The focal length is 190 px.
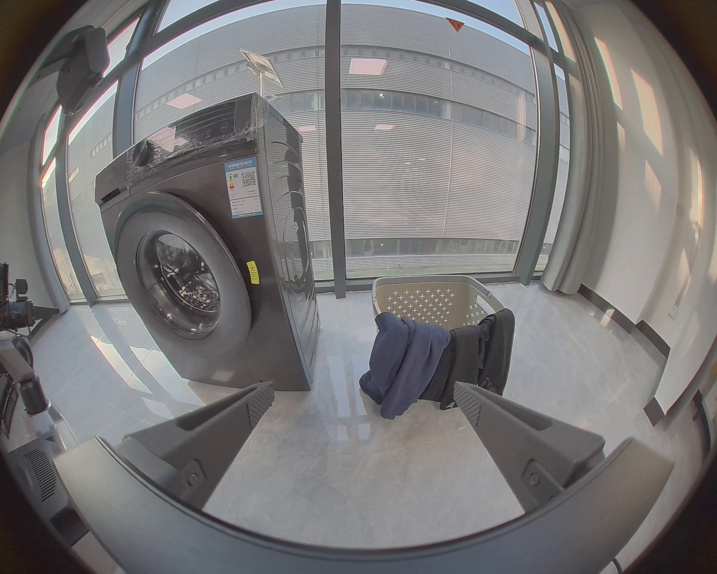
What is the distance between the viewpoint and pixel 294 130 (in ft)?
1.585

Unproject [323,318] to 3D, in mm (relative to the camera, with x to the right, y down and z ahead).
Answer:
(-183, 169, 1016)

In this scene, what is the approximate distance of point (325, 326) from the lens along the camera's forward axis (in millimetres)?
964

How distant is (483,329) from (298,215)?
0.620 metres

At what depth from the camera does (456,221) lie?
117.3 cm

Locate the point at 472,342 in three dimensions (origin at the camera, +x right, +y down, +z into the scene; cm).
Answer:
(28.8, 14.1, 43.6)

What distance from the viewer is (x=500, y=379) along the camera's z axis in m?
0.458

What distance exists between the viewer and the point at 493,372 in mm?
459

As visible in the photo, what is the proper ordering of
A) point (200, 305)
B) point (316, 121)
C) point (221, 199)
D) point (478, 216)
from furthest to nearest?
1. point (478, 216)
2. point (316, 121)
3. point (200, 305)
4. point (221, 199)

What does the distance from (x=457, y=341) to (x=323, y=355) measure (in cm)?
55.2

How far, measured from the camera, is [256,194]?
0.315 meters

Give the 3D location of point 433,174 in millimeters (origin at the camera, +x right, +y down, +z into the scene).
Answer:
(448, -668, 1019)

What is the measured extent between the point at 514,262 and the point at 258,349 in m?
1.863

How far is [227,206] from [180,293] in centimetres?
38.9

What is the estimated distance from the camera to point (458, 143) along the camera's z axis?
927 millimetres

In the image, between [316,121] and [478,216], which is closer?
[316,121]

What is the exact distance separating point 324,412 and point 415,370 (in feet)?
1.157

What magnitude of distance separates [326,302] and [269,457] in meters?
0.837

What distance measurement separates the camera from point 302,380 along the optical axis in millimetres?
586

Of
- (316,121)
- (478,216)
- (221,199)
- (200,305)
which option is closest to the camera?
(221,199)

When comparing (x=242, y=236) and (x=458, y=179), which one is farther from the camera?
(x=458, y=179)

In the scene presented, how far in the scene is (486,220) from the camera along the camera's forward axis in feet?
3.863

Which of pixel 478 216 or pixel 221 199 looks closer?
pixel 221 199
